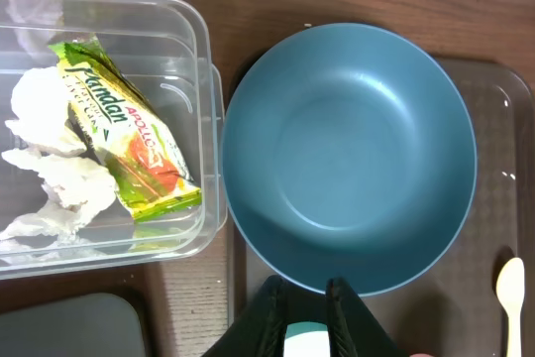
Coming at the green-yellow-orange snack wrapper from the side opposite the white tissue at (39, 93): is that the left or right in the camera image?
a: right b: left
a: right
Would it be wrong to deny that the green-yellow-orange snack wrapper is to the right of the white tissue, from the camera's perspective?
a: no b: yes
b: yes
